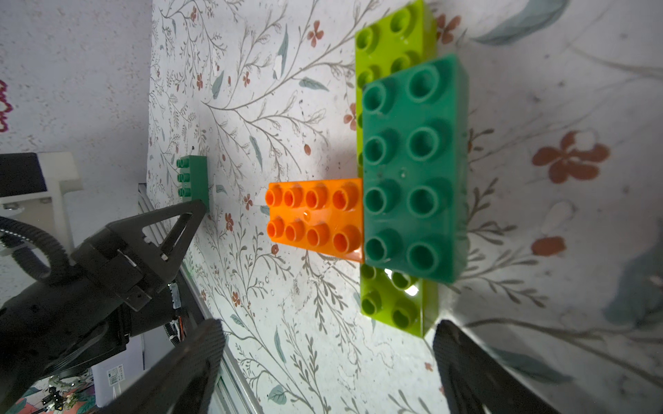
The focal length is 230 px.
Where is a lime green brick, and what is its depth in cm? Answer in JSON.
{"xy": [395, 36], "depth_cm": 9.3}
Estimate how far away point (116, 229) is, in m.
0.189
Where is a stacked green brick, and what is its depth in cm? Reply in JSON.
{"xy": [412, 168], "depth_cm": 7.5}
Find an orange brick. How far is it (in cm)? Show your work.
Position in the image: (316, 215)
Endpoints: (313, 181), (315, 251)
Apparent span = √((315 − 313)² + (251 − 181)²) = 70 px
True span ≈ 3.0 cm
Distance from the camera = focal length × true span / apparent span = 230 × 3.0 / 70 = 9.9 cm
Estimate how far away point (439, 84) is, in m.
0.067
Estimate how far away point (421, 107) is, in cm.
7.3
